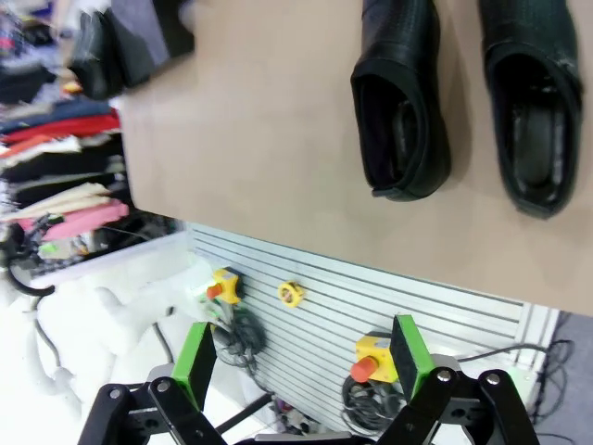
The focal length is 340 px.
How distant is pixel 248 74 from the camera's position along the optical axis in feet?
1.62

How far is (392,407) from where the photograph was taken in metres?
0.62

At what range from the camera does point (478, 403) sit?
8.5 cm

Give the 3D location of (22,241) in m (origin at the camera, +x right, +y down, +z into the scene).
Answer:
(-0.605, 0.029, 0.571)

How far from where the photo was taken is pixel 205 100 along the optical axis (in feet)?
1.95

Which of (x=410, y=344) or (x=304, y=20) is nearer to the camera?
(x=410, y=344)

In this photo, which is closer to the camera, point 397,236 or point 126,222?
point 397,236

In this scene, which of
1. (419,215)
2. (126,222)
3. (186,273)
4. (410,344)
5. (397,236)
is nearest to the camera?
(410,344)

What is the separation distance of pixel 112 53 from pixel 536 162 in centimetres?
87.0

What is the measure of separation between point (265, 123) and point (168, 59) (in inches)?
9.99

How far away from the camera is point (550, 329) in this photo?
0.38 meters

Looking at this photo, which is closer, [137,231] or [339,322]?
[339,322]

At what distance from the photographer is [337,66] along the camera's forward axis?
38.0 cm

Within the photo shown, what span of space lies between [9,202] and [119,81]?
1322mm

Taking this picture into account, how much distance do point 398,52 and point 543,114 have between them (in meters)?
0.13

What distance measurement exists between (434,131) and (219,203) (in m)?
0.47

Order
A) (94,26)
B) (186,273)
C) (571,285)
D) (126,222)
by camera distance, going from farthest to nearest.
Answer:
(126,222), (186,273), (94,26), (571,285)

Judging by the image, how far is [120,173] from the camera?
1.78 metres

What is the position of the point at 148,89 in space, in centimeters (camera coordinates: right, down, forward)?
(-37.7, -35.8, 75.9)

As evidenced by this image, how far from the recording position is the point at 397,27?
250 millimetres

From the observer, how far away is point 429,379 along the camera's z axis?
0.307 feet

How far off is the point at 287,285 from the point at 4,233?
0.68 metres

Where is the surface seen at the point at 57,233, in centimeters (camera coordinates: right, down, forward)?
(-130.3, 2.5, 152.4)
